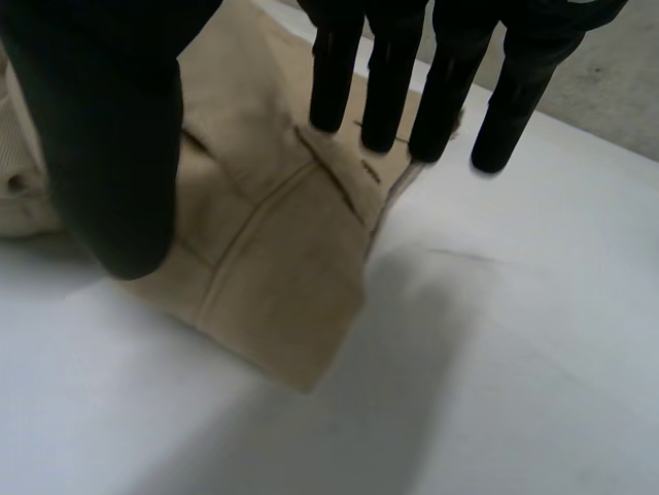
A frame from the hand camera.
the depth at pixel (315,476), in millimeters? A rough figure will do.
123 millimeters from the camera.
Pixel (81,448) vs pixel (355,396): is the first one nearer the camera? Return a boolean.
True
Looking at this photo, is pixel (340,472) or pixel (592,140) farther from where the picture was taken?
It would be pixel (592,140).
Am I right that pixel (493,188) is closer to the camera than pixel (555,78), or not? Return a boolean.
True
